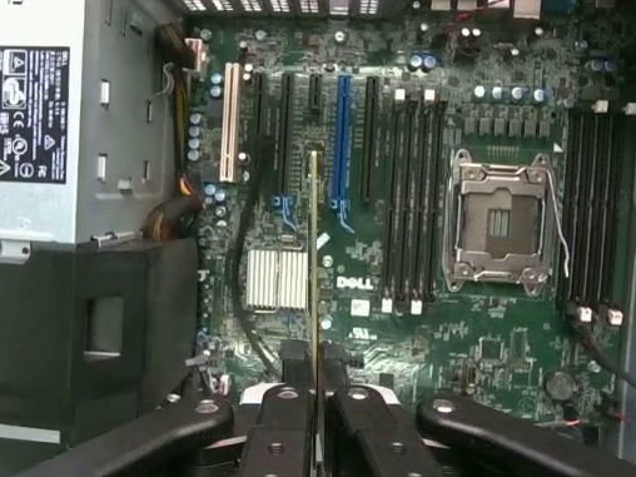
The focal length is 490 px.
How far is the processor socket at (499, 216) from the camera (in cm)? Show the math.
Real span ~ 8.3 cm
Edges: (495, 282), (503, 166)
Apparent span = sqrt((503 - 495)**2 + (282 - 166)**2) = 116 px
Depth = focal length * real span / apparent span = 490 * 8.3 / 116 = 35.1 cm
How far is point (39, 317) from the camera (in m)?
0.234
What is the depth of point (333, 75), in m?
0.363
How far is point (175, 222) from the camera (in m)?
0.311
